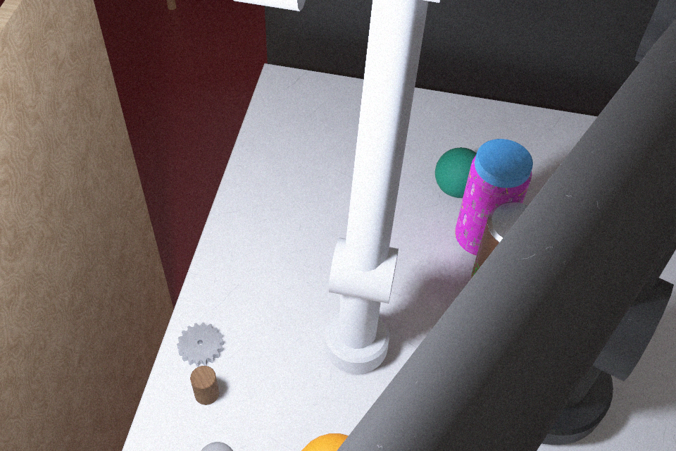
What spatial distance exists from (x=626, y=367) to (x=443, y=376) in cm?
40.0

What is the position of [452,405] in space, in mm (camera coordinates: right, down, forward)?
(54, 84, 378)

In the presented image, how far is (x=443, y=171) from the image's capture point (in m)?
1.043

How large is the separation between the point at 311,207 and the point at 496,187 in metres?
0.262

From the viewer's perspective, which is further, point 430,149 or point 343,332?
point 430,149

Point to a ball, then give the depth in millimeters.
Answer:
(454, 170), 1035 millimeters

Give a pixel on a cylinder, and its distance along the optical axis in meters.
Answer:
(204, 385), 0.864 meters

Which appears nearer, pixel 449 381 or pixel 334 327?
pixel 449 381

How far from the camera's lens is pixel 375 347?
0.907 meters

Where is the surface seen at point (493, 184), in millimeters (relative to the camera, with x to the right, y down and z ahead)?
(176, -46, 915)

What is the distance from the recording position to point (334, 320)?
3.039 ft

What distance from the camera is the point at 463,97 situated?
1197 mm

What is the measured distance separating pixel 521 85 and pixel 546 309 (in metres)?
0.885

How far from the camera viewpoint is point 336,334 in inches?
36.04

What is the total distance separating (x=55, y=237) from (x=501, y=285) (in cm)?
95.6

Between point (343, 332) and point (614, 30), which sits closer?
point (343, 332)

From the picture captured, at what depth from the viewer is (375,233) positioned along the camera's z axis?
75.7 centimetres

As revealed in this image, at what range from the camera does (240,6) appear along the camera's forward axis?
2.722m

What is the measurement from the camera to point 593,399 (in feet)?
2.879
